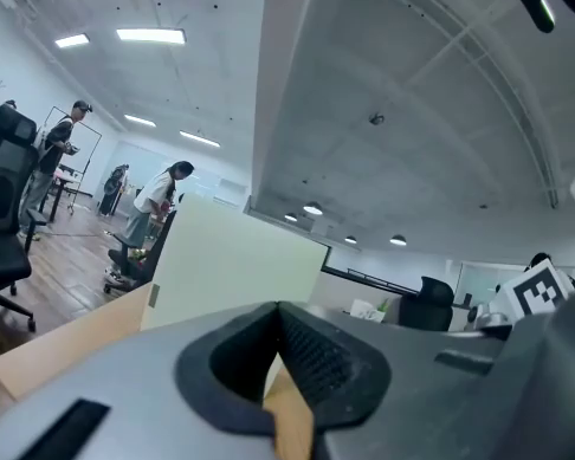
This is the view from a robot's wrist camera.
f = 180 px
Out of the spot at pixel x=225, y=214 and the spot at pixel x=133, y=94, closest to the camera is the spot at pixel x=225, y=214.
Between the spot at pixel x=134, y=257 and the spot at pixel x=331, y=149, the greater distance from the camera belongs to the spot at pixel x=331, y=149.
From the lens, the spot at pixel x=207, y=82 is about two hundred eighty-two centimetres away.
